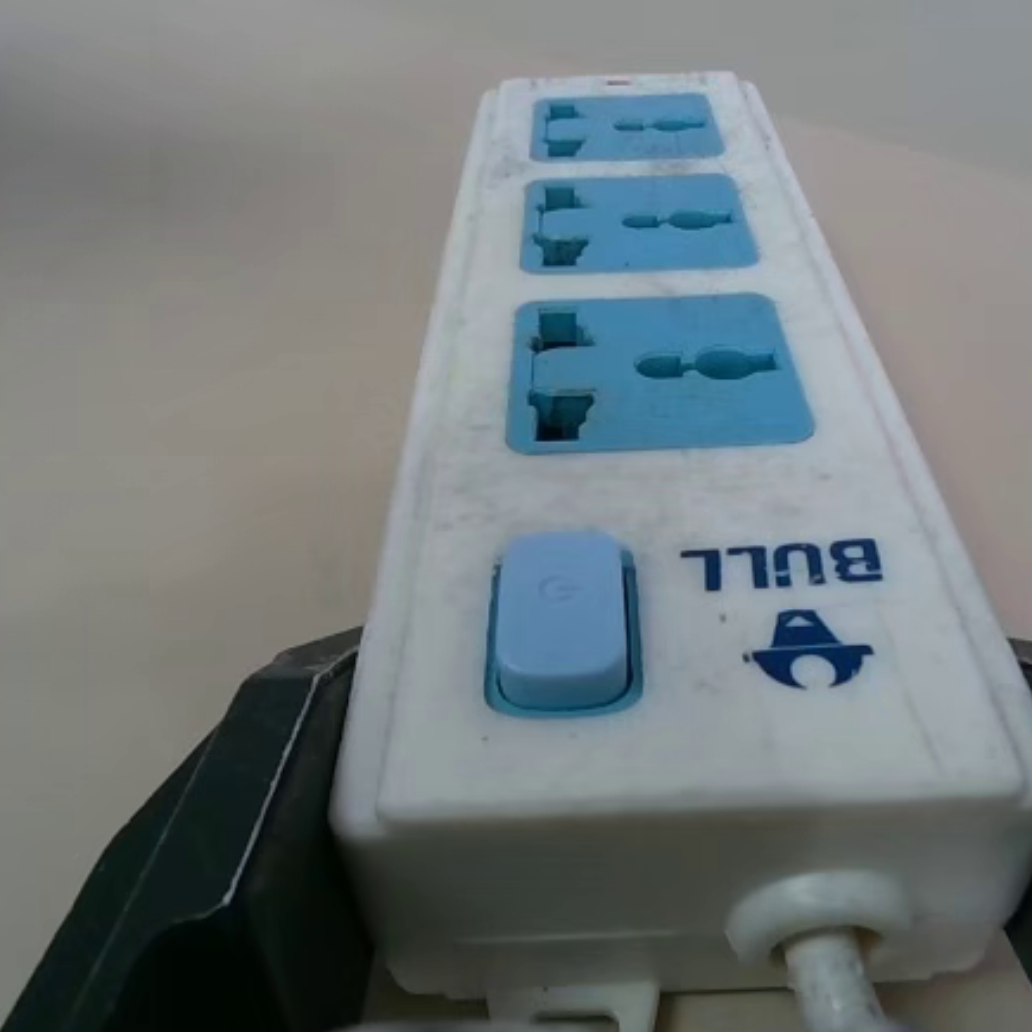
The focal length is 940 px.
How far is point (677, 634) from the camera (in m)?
0.077
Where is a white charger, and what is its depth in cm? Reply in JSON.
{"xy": [696, 724], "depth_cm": 7.1}
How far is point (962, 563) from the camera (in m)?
0.082
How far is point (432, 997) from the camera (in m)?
0.089
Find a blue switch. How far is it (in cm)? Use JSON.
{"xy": [561, 641], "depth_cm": 7.2}
